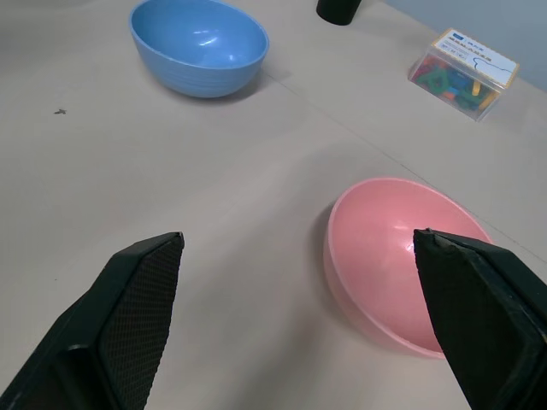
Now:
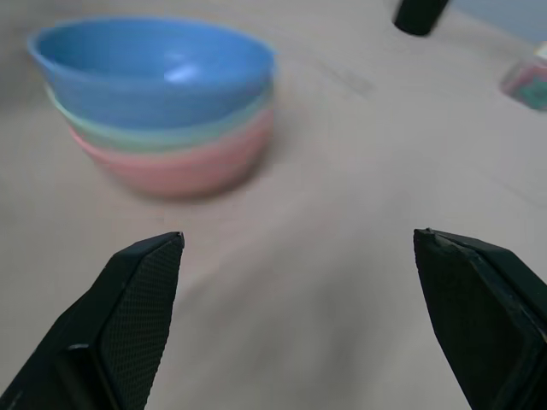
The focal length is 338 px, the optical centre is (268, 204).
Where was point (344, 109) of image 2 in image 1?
[262, 96]
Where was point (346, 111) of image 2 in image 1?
[264, 97]
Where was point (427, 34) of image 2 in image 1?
[348, 24]
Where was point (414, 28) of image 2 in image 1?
[335, 18]
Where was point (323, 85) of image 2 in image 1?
hidden
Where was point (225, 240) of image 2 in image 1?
[141, 218]
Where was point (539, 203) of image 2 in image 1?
[428, 177]
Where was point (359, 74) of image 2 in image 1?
[280, 62]
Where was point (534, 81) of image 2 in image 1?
[434, 70]
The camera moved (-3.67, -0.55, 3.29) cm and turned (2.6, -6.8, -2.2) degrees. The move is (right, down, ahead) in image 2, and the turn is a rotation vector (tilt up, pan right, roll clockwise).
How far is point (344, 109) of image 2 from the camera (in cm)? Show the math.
In image 1: (262, 96)
Lens distortion: small
Without the rotation = (262, 96) rotated by (-2.6, 6.8, 2.2) degrees = (306, 113)
Disparity in x = 306 - 344 = -38 px
Pixels from centre = 306 - 268 = 38 px
Depth = (focal length · move right - pixels from centre · move ahead) / disparity = (338 · (-3.67) - 38 · 3.29) / (-38) = (-1240.46 - 125.02) / (-38) = -1365.48 / (-38) = 35.9 cm
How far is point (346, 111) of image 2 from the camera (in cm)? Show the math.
In image 1: (264, 97)
Lens distortion: small
Without the rotation = (264, 97) rotated by (-2.6, 6.8, 2.2) degrees = (308, 114)
Disparity in x = 308 - 346 = -38 px
Pixels from centre = 308 - 268 = 40 px
Depth = (focal length · move right - pixels from centre · move ahead) / disparity = (338 · (-3.67) - 40 · 3.29) / (-38) = (-1240.46 - 131.6) / (-38) = -1372.06 / (-38) = 36.1 cm
